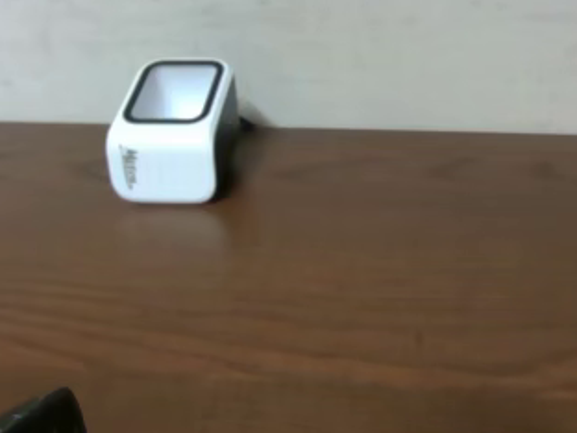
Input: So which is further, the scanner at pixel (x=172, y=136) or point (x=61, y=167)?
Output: Farther: point (x=61, y=167)
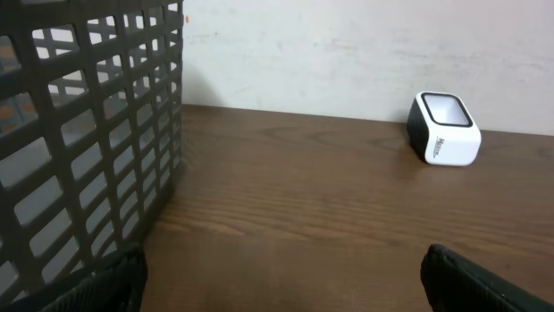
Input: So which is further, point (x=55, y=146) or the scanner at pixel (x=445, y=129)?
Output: Farther: the scanner at pixel (x=445, y=129)
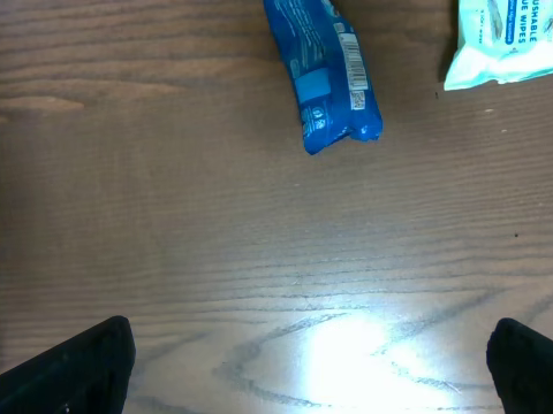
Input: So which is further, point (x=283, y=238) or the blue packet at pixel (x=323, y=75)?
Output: Farther: point (x=283, y=238)
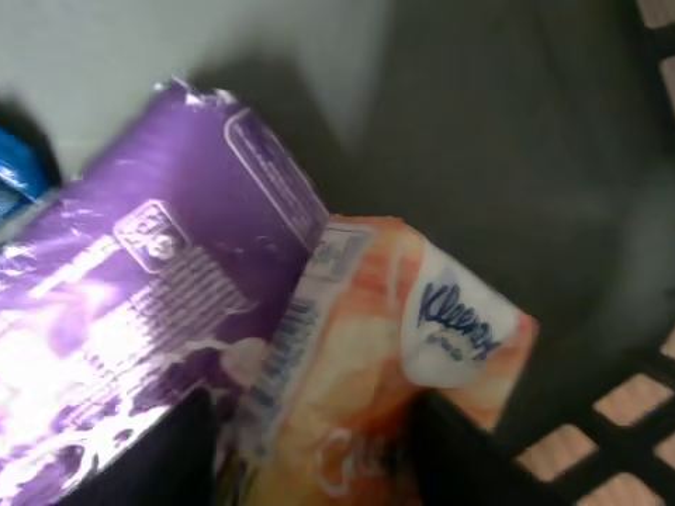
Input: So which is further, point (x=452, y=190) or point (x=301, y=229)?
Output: Farther: point (x=452, y=190)
